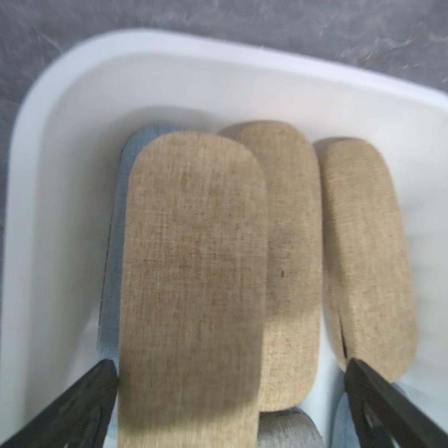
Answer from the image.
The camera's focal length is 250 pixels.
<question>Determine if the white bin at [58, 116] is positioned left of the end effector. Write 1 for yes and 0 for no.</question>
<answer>1</answer>
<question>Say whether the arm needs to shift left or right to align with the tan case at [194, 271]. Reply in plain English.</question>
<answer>In the photo, the tan case at [194, 271] is found to the left of the gripper.</answer>
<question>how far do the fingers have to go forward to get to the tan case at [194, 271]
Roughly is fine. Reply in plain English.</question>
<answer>The axial distance from the jaws to the tan case at [194, 271] is 2 cm.</answer>
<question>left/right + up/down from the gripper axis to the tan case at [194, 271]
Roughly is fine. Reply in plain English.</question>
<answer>The in-plane displacement from the gripper axis to the tan case at [194, 271] amounts to 2 cm left and 3 cm up.</answer>
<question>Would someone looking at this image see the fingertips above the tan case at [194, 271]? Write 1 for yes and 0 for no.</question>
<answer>0.</answer>
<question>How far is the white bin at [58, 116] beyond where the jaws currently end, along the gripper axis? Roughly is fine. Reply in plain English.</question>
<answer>Looking down the gripper's axis, the fingertips are behind the white bin at [58, 116] by 3 cm.</answer>
